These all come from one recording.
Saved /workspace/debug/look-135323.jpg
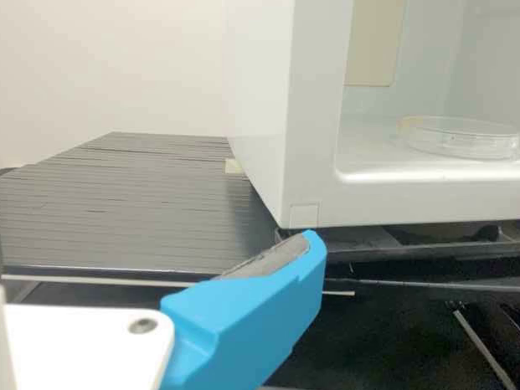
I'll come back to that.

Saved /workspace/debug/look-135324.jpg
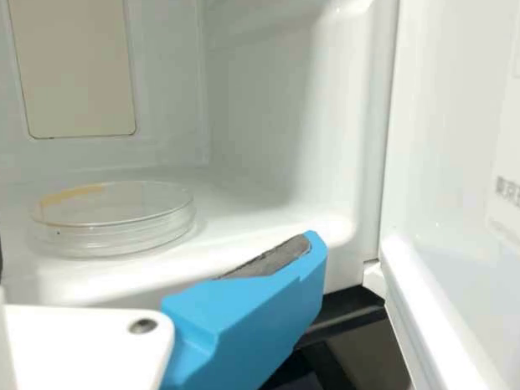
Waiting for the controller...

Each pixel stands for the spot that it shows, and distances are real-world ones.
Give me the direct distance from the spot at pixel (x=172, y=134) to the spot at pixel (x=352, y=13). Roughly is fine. 27 cm
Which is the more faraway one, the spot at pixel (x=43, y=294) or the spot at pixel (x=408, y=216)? The spot at pixel (x=408, y=216)
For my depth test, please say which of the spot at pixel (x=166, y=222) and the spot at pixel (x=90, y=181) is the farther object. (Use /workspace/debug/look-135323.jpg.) The spot at pixel (x=90, y=181)
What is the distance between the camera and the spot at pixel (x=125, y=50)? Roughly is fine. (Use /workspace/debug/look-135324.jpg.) 39 cm
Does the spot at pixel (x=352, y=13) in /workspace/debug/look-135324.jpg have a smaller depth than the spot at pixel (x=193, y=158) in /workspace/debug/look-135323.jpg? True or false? True
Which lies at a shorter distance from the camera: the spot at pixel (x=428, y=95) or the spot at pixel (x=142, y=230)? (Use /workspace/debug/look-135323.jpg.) The spot at pixel (x=142, y=230)
